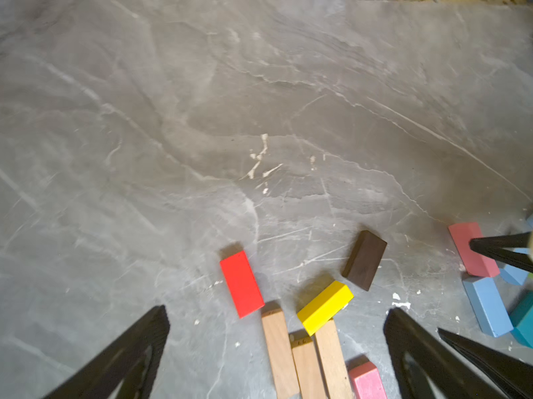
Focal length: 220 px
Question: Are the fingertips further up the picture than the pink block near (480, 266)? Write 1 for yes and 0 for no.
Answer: 0.

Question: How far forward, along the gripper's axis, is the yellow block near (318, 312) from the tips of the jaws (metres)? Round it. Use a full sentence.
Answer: The approach-axis offset between the TCP and the yellow block near (318, 312) is 0.09 m.

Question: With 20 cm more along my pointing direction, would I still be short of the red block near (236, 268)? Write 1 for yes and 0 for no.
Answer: 0

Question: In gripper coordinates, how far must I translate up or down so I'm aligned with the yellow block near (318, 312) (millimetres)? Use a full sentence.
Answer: The up/down move of the end effector in its own frame that lines it up with the yellow block near (318, 312) is 123 mm down.

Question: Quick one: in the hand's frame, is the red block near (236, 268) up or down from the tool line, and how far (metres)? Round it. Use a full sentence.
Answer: In the gripper's frame, the vertical correction needed to align with the red block near (236, 268) is 0.09 m down.

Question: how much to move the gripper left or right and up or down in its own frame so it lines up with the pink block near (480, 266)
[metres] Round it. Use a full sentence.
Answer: In the end effector's frame, pointing the fingers straight at the pink block near (480, 266) calls for a shift of 0.25 m right and 0.11 m down.

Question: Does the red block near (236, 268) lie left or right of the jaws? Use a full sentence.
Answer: From the hand's current position, the red block near (236, 268) is to the left.

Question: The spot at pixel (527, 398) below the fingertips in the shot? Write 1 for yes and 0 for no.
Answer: 1.

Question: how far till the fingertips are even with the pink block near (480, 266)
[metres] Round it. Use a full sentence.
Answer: The approach depth from the fingertips to the pink block near (480, 266) is about 0.14 m.

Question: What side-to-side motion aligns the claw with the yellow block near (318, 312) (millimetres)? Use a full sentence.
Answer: To be in line with the yellow block near (318, 312), the fingertips should slide 48 mm right.

